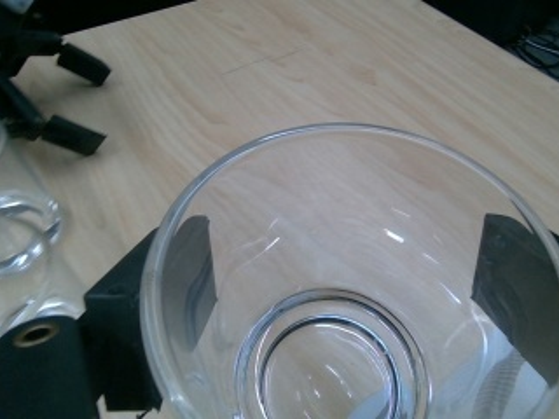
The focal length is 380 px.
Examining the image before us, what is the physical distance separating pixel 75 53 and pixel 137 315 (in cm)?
36.5

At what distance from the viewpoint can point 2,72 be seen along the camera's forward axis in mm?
288

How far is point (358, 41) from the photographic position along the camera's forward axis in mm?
438

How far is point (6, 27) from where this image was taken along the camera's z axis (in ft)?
0.894

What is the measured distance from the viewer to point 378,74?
401 millimetres

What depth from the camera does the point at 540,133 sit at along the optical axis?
1.147ft

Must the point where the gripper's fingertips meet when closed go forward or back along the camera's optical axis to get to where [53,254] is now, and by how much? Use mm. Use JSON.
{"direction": "forward", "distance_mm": 164}

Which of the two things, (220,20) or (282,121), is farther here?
(220,20)

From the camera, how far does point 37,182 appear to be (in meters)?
0.312

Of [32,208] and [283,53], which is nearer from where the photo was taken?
[32,208]

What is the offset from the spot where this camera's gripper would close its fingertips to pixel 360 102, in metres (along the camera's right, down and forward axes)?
(0.063, -0.116, 0.262)

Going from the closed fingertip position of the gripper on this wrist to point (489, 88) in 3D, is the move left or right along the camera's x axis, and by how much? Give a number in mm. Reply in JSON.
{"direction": "right", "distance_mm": 209}

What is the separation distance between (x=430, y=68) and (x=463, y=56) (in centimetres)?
5.5

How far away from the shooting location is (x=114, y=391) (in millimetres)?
71

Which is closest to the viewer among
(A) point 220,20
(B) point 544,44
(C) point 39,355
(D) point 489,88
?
(C) point 39,355

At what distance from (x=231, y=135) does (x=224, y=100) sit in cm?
4.9

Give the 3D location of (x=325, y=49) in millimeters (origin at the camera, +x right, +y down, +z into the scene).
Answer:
(53, -182, 427)

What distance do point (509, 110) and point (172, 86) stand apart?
0.342m

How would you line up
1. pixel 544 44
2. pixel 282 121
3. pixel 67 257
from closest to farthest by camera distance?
pixel 67 257
pixel 282 121
pixel 544 44

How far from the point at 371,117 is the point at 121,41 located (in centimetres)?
28.8

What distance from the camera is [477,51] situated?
1.415 feet

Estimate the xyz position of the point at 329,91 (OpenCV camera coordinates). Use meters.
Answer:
(0.051, -0.120, 0.383)

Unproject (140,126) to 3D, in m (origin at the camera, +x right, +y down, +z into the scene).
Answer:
(-0.124, -0.075, 0.352)

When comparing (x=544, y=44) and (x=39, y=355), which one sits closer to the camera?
(x=39, y=355)

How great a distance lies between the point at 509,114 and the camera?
1.198 ft

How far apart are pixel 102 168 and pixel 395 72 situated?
30.5cm

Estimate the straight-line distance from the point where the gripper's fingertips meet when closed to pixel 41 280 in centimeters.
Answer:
23.6
